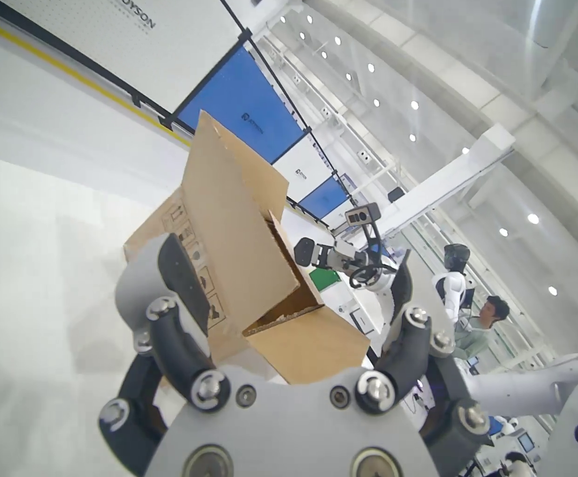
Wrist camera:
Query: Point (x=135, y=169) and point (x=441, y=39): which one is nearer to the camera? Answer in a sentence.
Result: Out of point (x=135, y=169) and point (x=441, y=39), closest to the camera is point (x=135, y=169).
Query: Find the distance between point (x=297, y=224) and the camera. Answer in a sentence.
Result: Point (x=297, y=224) has a depth from the camera of 4.11 m.
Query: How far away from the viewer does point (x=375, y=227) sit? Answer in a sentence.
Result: The camera sees point (x=375, y=227) at a depth of 0.43 m.
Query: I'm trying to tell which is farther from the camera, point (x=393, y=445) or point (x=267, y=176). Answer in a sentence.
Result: As for point (x=393, y=445) and point (x=267, y=176), the farther away is point (x=267, y=176).
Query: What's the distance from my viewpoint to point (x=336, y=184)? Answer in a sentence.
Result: The picture puts point (x=336, y=184) at a depth of 4.48 m.
